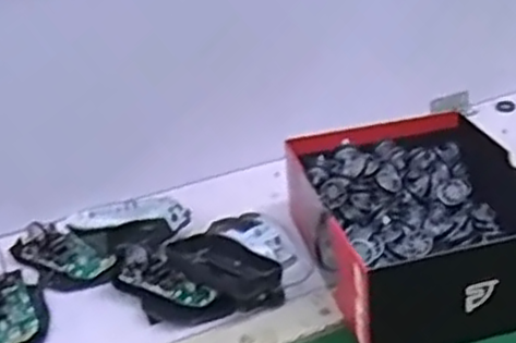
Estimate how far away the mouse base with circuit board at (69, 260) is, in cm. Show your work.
Endpoints: (19, 237), (104, 282)
Actual span ≈ 9.0 cm
Span in pixels = √((104 - 19)² + (282 - 237)²) = 96 px
Focal length ≈ 750 px
Distance = focal length · actual span / span in pixels = 750 · 9.0 / 96 = 70.3 cm
